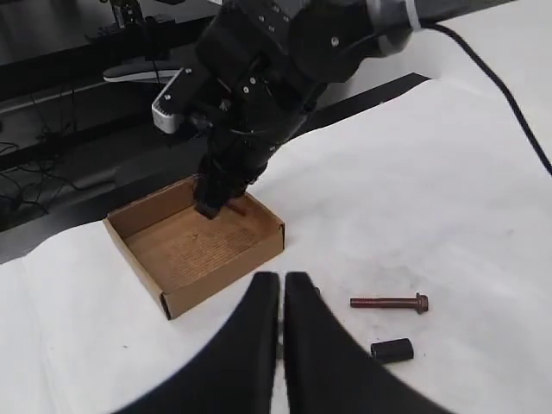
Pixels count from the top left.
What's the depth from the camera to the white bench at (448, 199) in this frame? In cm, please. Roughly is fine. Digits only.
55
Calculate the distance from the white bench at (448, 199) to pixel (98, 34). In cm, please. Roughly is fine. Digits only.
109
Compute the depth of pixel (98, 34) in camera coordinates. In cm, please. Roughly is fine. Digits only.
122
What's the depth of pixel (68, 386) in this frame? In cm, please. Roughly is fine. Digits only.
37
